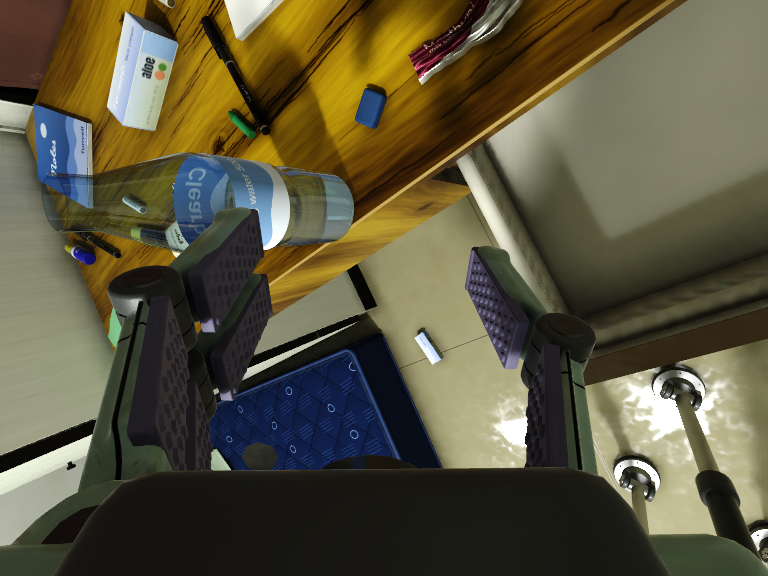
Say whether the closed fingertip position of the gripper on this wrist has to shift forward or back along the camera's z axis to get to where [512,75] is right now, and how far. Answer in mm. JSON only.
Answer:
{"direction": "forward", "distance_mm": 121}

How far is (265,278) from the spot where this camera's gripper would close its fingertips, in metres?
0.041

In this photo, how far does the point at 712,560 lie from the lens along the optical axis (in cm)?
3.8

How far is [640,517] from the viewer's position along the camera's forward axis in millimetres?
787

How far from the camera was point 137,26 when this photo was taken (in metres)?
0.395

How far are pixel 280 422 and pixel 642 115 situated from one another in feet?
4.326

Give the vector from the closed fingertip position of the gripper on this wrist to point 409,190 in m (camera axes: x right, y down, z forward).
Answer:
(0.027, -0.081, 0.184)

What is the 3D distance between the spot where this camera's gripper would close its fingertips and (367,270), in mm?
1130

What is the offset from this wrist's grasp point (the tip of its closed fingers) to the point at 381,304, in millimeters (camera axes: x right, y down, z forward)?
(-3, 57, 1122)

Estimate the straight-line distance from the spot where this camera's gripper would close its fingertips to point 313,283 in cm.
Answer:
40.2

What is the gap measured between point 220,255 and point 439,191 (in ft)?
0.971

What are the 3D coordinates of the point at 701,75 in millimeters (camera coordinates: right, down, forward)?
(243, -163, 287)

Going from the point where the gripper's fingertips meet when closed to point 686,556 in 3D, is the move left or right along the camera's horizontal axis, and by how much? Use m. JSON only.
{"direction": "right", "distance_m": 0.036}

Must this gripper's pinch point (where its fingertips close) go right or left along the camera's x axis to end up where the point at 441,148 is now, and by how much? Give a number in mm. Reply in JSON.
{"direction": "right", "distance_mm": 50}

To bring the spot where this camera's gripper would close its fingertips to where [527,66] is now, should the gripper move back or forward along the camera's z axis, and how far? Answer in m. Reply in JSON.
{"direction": "forward", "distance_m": 0.116}

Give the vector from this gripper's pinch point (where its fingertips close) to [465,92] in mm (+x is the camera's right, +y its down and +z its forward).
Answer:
(65, -140, 139)

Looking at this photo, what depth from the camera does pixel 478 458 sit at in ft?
3.821

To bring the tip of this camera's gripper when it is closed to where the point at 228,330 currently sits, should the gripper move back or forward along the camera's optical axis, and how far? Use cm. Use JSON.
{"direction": "back", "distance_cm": 1.9}

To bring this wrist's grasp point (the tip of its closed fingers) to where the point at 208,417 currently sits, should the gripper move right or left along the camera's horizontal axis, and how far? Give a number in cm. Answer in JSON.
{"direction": "left", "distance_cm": 4.4}

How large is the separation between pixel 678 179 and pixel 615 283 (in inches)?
3.76
